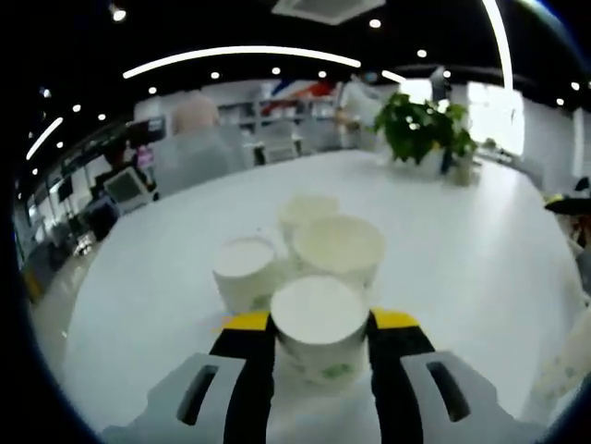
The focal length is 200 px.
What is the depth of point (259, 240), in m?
0.162
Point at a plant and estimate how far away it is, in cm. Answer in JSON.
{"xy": [417, 129], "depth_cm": 48.5}
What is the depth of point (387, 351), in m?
0.063
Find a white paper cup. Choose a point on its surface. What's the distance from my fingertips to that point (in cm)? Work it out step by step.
Where the fingertips would meet: pixel (311, 303), depth ≈ 12.4 cm
White paper cup: pixel (342, 245), depth ≈ 15.2 cm
Ahead = object depth − fingertip depth = 15.2 − 12.4 = 2.8 cm
Right of the fingertips ≈ 2.3 cm
Down from the fingertips ≈ -3.6 cm
Total distance = √(ahead² + right² + down²) = √(2.8² + 2.3² + (-3.6)²) = 5.1 cm
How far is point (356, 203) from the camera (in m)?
0.423
